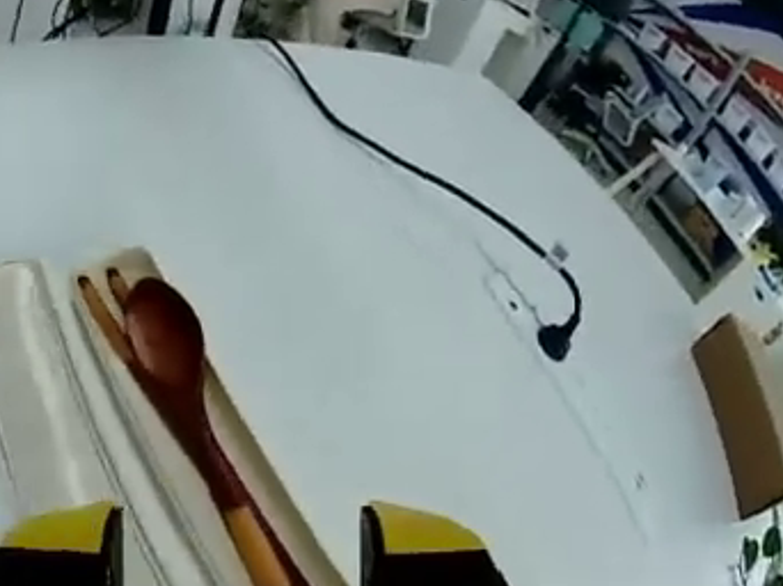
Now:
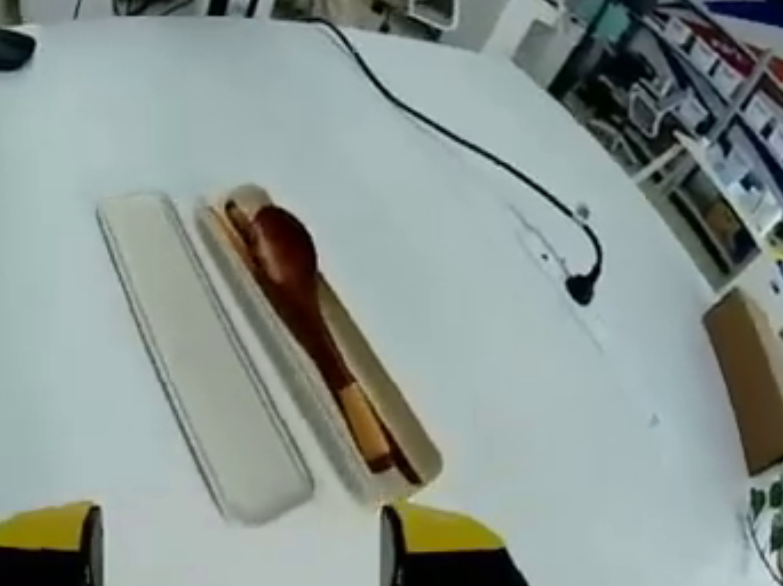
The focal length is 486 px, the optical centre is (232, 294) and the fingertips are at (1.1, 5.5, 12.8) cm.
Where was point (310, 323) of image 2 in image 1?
[193, 431]
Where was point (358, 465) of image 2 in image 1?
out of view
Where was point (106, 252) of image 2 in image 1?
out of view
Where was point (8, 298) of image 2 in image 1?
out of view
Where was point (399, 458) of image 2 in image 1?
out of view
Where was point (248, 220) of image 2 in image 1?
[126, 296]
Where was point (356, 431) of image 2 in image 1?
[248, 562]
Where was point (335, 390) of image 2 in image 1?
[224, 512]
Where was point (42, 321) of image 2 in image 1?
out of view
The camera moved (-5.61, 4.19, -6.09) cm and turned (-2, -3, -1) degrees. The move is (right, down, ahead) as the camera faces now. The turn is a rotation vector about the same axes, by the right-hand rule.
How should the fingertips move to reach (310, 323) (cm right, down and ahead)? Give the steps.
In image 1: (193, 431)
Lens distortion: small
Corrected for the turn = (193, 431) rotated by (2, 3, 1) degrees = (217, 412)
Parallax in x = 217 - 310 = -93 px
Pixels from centre = 217 - 232 = -15 px
Depth = (focal length · move right - pixels from centre · move ahead) / parallax = (486 · (-5.61) - (-15) · (-6.09)) / (-93) = (-2726.46 - 91.35) / (-93) = -2817.81 / (-93) = 30.3 cm
Right of the camera = (x - centre x) · depth / focal length = (310 - 232) · 30.3 / 486 = 4.9 cm
Down from the camera = (y - centre y) · depth / focal length = (323 - 294) · 30.3 / 486 = 1.8 cm
From the fingertips = (right, down, depth) - fingertips = (4.9, 1.8, 30.3) - (1.1, 5.5, 12.8) = (3.8, -3.7, 17.5) cm
Would closing now pinch that exact spot? no
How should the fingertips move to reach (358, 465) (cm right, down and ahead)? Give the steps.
In image 1: out of view, so can't triangulate
Depth by eye ≈ 26.2 cm
Right of the camera ≈ 7.3 cm
Down from the camera ≈ 9.9 cm
From the fingertips = (right, down, depth) - fingertips = (7.3, 9.9, 26.2) - (1.1, 5.5, 12.8) = (6.2, 4.4, 13.4) cm
Would closing now pinch that exact spot? no
